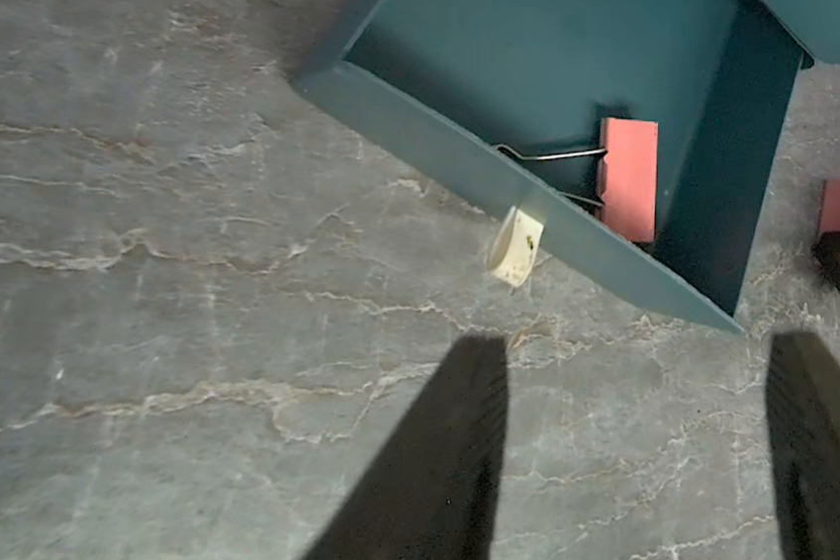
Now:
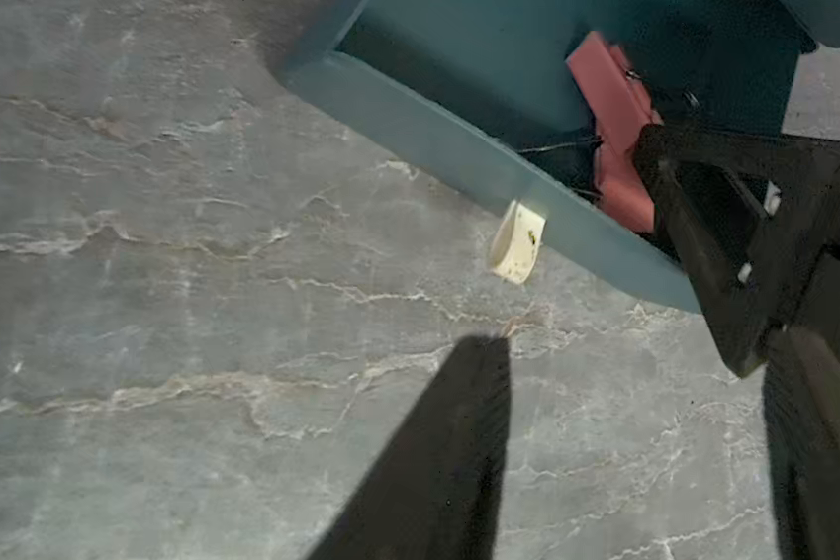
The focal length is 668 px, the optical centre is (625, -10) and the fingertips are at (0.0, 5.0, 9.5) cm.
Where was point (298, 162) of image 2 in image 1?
[314, 182]
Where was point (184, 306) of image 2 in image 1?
[210, 317]
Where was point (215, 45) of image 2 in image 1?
[237, 73]
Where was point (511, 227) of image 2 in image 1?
[509, 232]
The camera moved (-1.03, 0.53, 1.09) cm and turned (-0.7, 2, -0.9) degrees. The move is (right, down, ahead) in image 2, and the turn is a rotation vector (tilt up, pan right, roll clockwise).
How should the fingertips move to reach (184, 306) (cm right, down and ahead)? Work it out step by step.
In image 1: (210, 317)
Lens distortion: small
With the camera's turn undone = (210, 317) rotated by (0.7, -2, 0.9) degrees = (174, 307)
Shift in x = 174 - 184 = -10 px
Pixels from centre = 174 - 625 = -451 px
Depth = (focal length × move right - pixels from centre × move ahead) / shift = (668 × (-1.03) - (-451) × 1.09) / (-10) = (-688.04 - (-491.59)) / (-10) = -196.45 / (-10) = 19.6 cm
Right of the camera ≈ -13.0 cm
Down from the camera ≈ 8.7 cm
Offset = (right, down, depth) - fingertips = (-13.0, 8.7, 19.6) - (0.0, 5.0, 9.5) = (-13.0, 3.7, 10.1) cm
Would closing now pinch that exact spot? no
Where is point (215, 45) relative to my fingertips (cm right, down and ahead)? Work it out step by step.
In image 1: (237, 73)
Lens distortion: small, but non-square pixels can throw off triangulation
Depth by eye ≈ 21.1 cm
Right of the camera = (x - centre x) × depth / focal length = (215 - 625) × 21.1 / 668 = -13.0 cm
Down from the camera = (y - centre y) × depth / focal length = (45 - (-10)) × 21.1 / 668 = 1.7 cm
Offset = (right, down, depth) - fingertips = (-13.0, 1.7, 21.1) - (0.0, 5.0, 9.5) = (-13.0, -3.3, 11.6) cm
Would closing now pinch that exact spot? no
